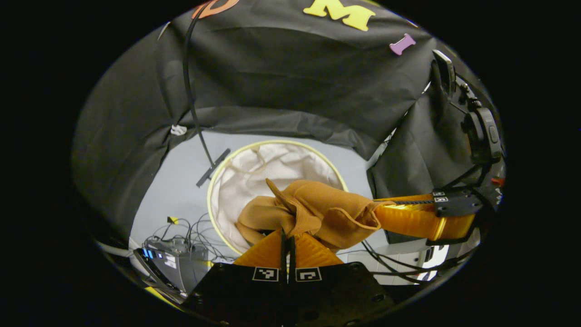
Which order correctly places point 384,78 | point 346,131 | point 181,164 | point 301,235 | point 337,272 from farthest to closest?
1. point 346,131
2. point 181,164
3. point 384,78
4. point 301,235
5. point 337,272

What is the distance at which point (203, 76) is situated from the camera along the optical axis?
0.531 meters

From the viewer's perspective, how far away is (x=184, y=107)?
2.224ft

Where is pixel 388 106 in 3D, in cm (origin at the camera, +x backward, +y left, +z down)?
(-66.6, -60.1, -42.0)

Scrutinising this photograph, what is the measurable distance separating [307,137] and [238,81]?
0.609 m

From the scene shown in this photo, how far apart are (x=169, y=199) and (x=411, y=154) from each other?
59.63 inches

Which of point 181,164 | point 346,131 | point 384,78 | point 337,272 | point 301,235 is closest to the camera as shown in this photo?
point 337,272

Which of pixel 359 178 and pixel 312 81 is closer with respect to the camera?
pixel 312 81

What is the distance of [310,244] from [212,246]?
2.304ft

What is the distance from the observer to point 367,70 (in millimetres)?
516

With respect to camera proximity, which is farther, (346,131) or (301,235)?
(346,131)

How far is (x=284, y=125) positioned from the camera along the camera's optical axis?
86.6 cm

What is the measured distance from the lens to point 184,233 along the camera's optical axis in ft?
1.760

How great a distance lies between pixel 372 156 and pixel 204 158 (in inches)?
49.32

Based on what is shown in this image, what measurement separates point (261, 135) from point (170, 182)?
69.4 cm

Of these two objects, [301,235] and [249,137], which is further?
[249,137]

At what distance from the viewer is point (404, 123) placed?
0.711 metres

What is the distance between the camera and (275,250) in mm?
99

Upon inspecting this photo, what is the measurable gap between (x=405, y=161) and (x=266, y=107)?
970 mm

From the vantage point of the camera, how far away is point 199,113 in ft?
2.438

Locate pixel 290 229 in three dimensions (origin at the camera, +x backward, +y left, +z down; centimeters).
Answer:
(-13.3, 0.0, 7.1)

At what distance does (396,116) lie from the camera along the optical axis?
2.252ft

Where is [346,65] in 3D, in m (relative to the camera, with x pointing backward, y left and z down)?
(-0.525, -0.285, -0.586)
